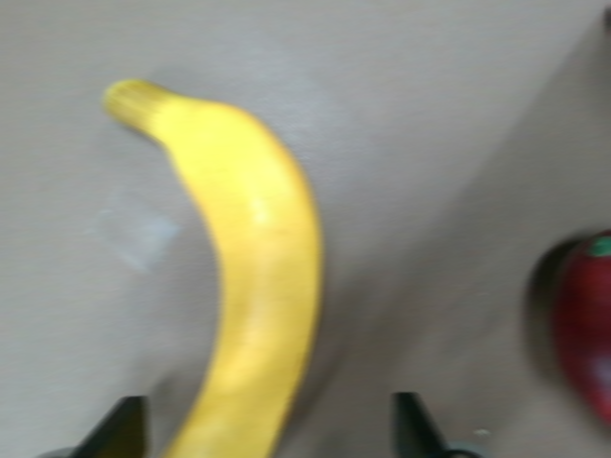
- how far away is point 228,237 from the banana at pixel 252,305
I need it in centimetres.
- The 3D distance between the banana at pixel 252,305 and point 228,237 comes to 2.3 cm.
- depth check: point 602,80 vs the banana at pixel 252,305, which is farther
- Comparing how far point 602,80 and the banana at pixel 252,305 are from the camera, the farther is point 602,80.
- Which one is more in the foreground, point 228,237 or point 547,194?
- Between point 547,194 and point 228,237, the nearer to the camera turns out to be point 228,237.
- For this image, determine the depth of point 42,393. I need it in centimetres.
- The camera is separated from point 42,393 by 16.2 cm.
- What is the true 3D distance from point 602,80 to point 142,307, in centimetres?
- The distance from point 602,80 to point 142,307 is 20.5 cm.
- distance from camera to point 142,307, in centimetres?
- The picture puts point 142,307 at a depth of 16.4 cm.
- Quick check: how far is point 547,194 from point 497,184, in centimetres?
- The actual distance between point 547,194 and point 497,184 is close to 2.1 cm.
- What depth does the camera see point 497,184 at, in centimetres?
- Looking through the camera, point 497,184 is about 17.0 cm away.
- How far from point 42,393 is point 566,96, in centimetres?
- A string stretched from point 566,96 to point 42,393 would measure 24.1 cm.
